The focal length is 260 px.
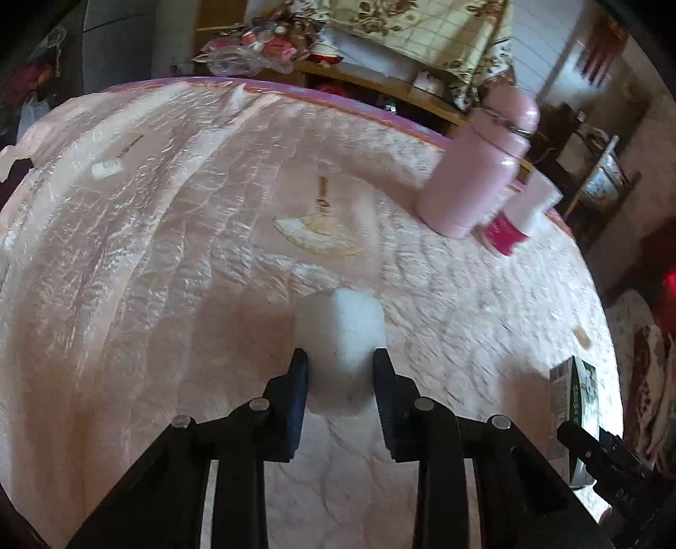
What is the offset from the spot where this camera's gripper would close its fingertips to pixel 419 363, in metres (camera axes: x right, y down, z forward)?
(0.056, 0.015, 0.033)

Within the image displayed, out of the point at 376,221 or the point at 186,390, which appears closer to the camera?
the point at 186,390

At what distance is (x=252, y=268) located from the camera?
0.557 feet

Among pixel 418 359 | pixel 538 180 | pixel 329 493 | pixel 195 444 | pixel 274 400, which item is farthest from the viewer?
pixel 538 180

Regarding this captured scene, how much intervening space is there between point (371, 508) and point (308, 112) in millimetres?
476

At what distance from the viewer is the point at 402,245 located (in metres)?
0.22

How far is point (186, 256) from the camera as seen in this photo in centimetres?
16.0

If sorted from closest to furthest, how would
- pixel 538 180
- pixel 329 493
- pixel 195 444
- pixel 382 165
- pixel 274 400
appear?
1. pixel 195 444
2. pixel 274 400
3. pixel 329 493
4. pixel 538 180
5. pixel 382 165

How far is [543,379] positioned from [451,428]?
0.706 ft

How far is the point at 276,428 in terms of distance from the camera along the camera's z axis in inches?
2.78

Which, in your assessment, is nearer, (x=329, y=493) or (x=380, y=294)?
(x=329, y=493)

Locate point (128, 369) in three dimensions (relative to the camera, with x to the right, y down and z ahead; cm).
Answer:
(-12.4, 4.7, 11.1)

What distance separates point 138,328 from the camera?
125 mm

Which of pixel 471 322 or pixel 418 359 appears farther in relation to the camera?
pixel 471 322

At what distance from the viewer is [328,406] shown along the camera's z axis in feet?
0.36

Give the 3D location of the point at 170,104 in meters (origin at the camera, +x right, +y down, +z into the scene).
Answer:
(-0.289, -0.323, 0.292)

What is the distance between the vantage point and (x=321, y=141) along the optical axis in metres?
0.29

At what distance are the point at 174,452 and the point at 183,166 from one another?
10.04 inches

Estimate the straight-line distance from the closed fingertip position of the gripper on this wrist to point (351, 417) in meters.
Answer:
0.04

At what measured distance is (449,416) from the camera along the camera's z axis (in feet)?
0.22

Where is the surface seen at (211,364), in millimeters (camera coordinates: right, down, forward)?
(-71, 42, 130)

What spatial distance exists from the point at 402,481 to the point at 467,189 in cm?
23.1

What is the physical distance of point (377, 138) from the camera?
0.34 m

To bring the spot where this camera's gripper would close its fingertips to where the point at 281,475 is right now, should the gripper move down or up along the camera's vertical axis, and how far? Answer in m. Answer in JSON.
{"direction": "down", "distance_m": 0.063}

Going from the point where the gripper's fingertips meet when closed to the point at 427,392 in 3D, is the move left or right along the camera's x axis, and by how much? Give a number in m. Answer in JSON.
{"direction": "right", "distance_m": 0.060}

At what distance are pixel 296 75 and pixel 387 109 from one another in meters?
0.46

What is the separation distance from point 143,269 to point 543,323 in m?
0.39
